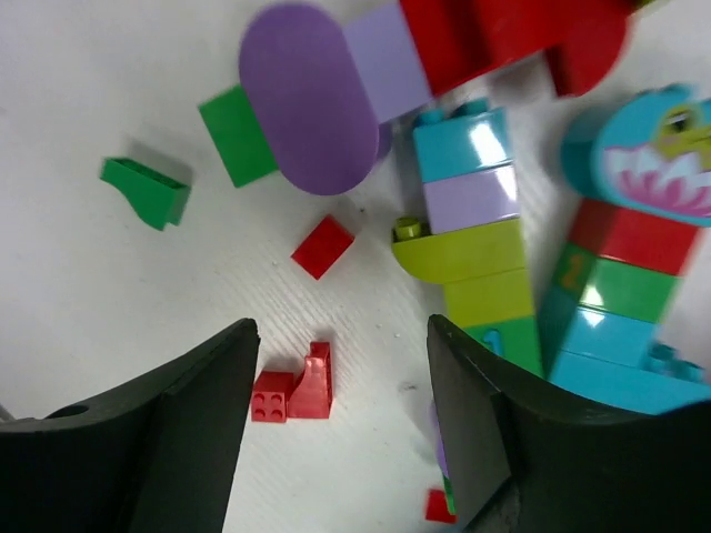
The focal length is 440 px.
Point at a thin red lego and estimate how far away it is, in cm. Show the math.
Pixel: (327, 243)
Edge pixels: (303, 268), (342, 226)
Size in the image = sqrt((342 - 303)**2 + (268 - 226)**2) = 57 px
Actual size ~ 2.4 cm
Distance from the camera = focal length * actual size / size in the image = 440 * 2.4 / 57 = 18.5 cm
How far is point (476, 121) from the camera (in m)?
0.148
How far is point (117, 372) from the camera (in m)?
0.219
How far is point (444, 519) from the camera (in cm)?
22.6
